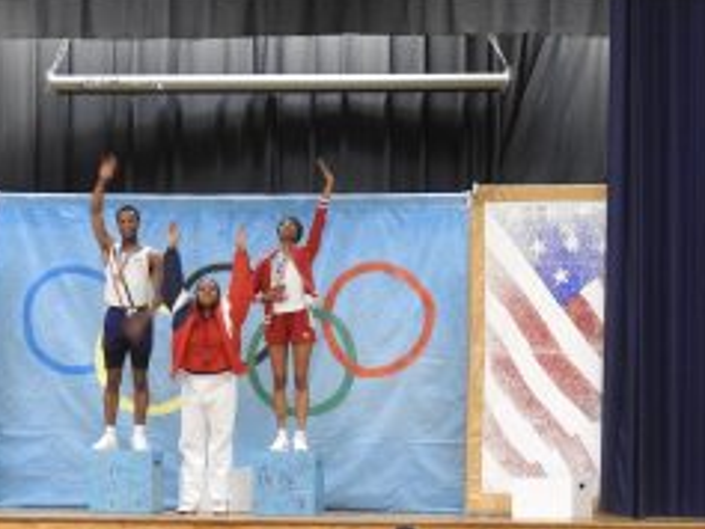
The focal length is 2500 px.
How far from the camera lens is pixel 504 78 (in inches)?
797

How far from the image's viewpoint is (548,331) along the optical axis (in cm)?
1984

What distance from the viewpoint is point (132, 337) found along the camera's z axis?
19.0 m

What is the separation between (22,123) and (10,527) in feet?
13.0

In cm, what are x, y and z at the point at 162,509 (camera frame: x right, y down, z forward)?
(-148, 192, 1944)

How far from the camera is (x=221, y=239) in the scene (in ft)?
66.9

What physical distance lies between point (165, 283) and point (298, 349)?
115cm

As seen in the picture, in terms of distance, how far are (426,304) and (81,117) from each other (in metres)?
3.41

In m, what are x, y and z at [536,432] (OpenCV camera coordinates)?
(1.45, 1.32, 19.76)

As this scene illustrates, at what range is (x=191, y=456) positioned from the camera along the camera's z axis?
61.9 ft

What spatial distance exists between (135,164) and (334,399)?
2682mm

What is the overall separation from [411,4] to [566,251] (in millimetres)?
2344

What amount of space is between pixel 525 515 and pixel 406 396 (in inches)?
66.1

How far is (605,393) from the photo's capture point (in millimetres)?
19329

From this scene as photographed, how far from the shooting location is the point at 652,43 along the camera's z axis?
63.8ft

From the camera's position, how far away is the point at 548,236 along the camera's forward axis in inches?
783

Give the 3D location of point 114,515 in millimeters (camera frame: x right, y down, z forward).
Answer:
(-1793, 1896, 18768)

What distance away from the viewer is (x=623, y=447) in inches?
755
